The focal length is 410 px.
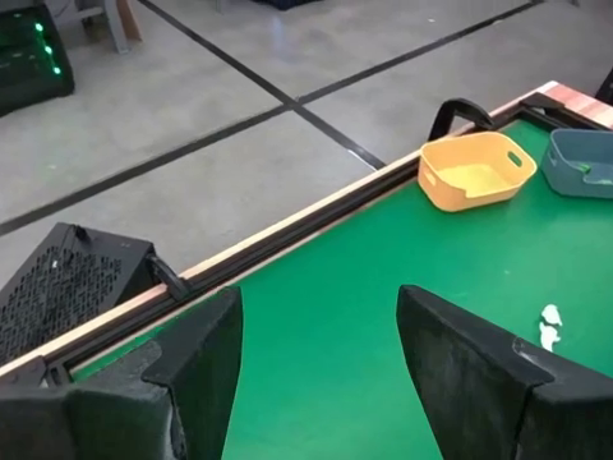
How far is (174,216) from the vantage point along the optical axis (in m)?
1.85

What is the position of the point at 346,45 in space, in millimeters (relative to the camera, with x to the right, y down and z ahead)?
(289, -1356, 3072)

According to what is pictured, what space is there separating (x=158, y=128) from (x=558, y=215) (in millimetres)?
2107

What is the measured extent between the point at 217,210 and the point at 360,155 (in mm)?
827

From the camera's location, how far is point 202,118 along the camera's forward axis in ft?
7.79

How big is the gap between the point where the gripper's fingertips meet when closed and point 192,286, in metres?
0.42

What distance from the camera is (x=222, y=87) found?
2609mm

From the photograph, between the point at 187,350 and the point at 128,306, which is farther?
the point at 128,306

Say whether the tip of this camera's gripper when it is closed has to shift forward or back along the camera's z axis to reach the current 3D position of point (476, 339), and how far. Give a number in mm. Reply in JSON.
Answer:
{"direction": "back", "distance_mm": 35}

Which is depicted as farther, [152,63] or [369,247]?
[152,63]

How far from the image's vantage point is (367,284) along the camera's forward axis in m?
0.54

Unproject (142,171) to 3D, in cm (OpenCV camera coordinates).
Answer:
(-82.7, -29.2, 203.6)

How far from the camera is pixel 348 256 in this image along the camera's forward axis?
0.57 meters

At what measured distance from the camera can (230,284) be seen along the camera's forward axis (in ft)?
1.72

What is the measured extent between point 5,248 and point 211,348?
2.02m

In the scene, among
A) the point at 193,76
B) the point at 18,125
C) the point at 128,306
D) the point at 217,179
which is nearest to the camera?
the point at 128,306

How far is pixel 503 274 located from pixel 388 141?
183.8cm

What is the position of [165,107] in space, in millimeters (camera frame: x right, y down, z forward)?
(-844, -726, 2424)

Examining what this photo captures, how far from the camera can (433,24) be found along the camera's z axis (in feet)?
11.18

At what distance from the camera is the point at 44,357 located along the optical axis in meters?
0.43

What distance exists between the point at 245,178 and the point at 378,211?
1.49 m

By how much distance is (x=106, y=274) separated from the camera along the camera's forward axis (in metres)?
0.87

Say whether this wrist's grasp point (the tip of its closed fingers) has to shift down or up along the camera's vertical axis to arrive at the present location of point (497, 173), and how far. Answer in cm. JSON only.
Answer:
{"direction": "up", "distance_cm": 11.2}

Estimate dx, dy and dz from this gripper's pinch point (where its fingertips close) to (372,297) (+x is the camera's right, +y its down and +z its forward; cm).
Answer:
(7.8, 6.4, 41.7)

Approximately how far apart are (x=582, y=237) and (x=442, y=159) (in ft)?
0.75

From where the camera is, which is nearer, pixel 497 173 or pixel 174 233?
pixel 497 173

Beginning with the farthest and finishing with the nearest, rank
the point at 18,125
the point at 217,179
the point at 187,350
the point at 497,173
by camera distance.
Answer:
the point at 18,125, the point at 217,179, the point at 497,173, the point at 187,350
